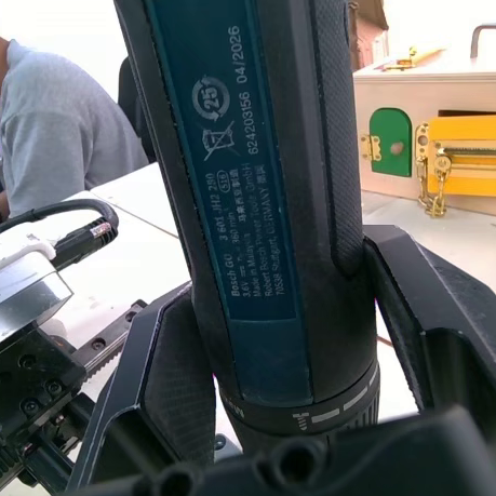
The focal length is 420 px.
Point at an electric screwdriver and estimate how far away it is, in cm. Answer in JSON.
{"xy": [245, 80], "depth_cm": 6.0}
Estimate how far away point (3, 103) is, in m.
0.884
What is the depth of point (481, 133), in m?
0.346
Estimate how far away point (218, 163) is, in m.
0.065
